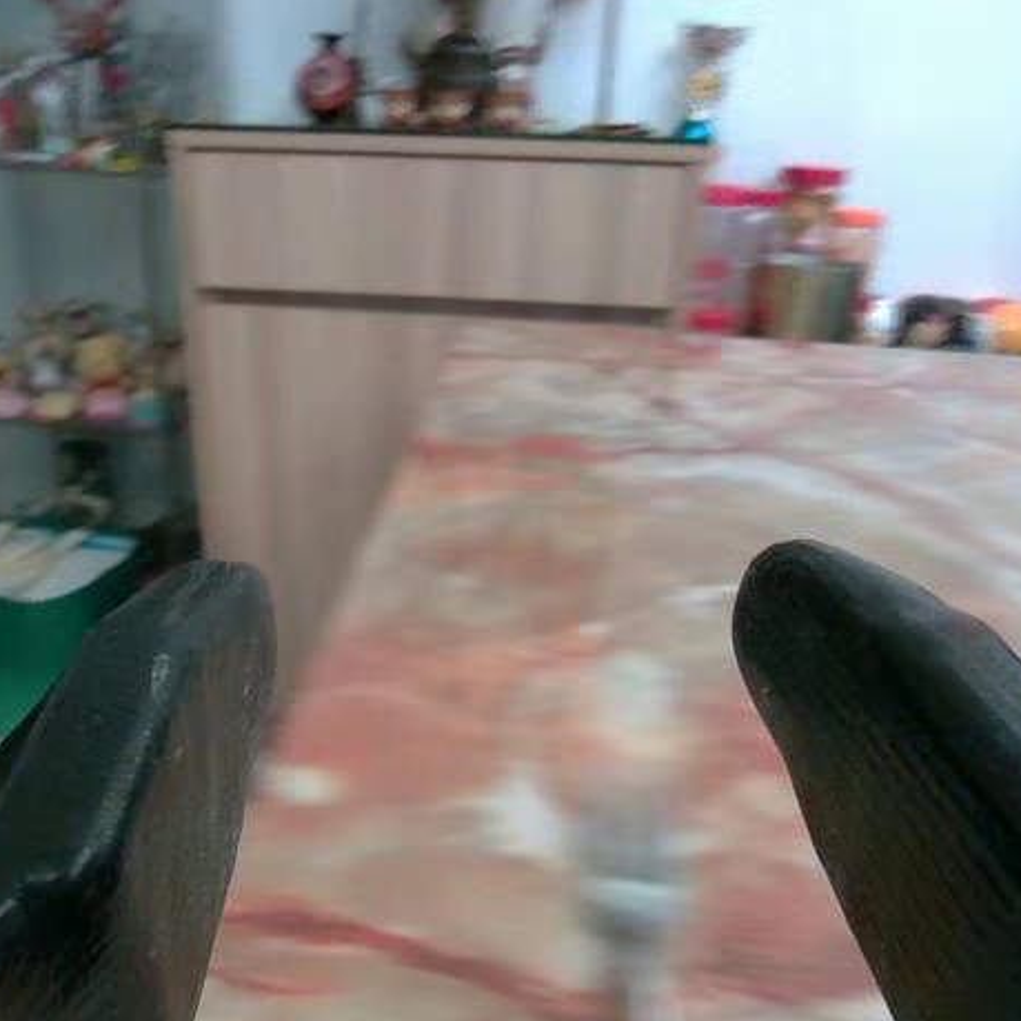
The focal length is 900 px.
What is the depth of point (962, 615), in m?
0.077
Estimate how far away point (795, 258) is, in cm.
126.5
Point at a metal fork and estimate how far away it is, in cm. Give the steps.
Pixel: (631, 904)
Edge pixels: (590, 927), (676, 924)
Span in pixels = sqrt((676 - 590)^2 + (927 - 924)^2) = 86 px
Real span: about 2.3 cm
Depth = focal length * real span / span in pixels = 900 * 2.3 / 86 = 24.1 cm
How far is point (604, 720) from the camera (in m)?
0.313
